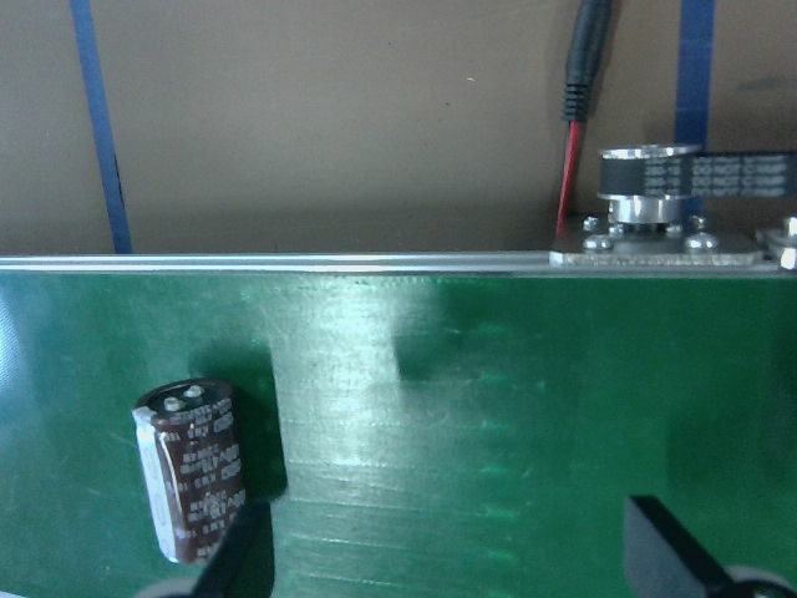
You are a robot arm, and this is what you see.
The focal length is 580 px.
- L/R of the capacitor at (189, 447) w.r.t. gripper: Left
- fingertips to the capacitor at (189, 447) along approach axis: 0.02 meters
